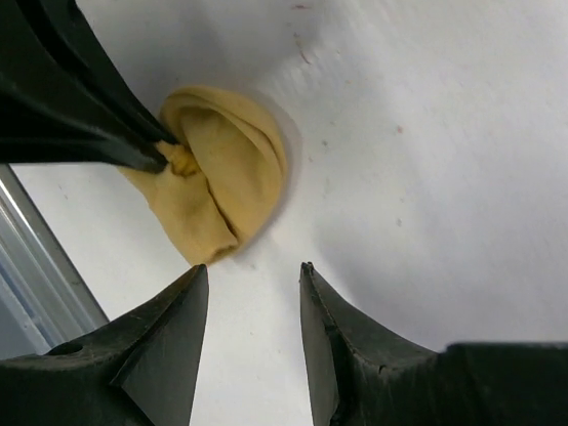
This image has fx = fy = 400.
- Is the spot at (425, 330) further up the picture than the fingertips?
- No
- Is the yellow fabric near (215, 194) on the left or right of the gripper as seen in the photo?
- Left
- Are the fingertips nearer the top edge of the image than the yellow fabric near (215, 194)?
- No
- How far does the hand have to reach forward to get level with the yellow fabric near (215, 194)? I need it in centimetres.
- 5.4 centimetres
